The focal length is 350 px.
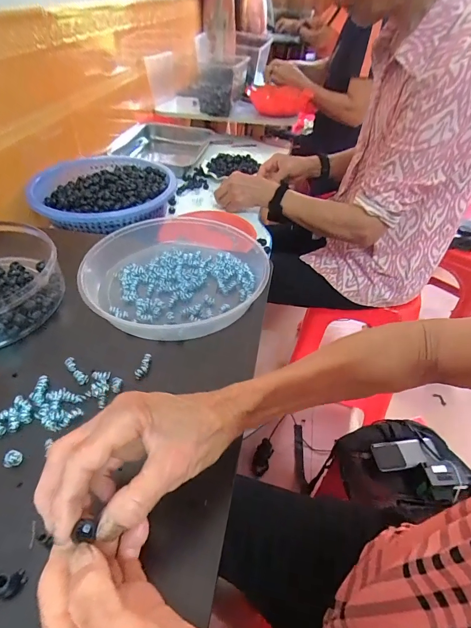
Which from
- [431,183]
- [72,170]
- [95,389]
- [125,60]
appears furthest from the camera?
[125,60]

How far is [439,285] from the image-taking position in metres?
1.49

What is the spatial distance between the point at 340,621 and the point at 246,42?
2.16 meters

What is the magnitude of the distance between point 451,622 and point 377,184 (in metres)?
0.59

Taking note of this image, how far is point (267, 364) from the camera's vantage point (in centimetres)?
151.7

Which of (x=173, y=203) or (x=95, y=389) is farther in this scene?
(x=173, y=203)

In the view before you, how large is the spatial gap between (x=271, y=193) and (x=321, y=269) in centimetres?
21.1

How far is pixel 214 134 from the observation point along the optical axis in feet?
3.86

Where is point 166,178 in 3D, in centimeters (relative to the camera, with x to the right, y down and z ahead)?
(-14.4, -28.5, 74.3)

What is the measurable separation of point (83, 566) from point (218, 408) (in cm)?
11.4

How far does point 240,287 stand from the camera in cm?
46.8

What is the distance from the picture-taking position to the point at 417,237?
73.7cm

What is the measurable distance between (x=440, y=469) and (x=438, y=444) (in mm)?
71

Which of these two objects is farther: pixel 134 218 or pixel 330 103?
pixel 330 103

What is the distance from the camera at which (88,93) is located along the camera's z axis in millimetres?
1225

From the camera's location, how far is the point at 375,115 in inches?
26.04

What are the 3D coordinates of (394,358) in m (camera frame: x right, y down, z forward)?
(0.143, 0.040, 0.318)

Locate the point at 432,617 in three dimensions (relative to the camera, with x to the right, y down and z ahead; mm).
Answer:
(131, 202, 235)

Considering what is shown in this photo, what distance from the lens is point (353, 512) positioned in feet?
1.51

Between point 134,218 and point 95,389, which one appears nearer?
point 95,389

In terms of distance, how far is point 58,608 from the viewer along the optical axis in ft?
0.61

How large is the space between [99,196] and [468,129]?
0.64 metres

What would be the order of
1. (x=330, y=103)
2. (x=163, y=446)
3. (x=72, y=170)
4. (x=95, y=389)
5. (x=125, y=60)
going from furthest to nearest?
1. (x=125, y=60)
2. (x=330, y=103)
3. (x=72, y=170)
4. (x=95, y=389)
5. (x=163, y=446)
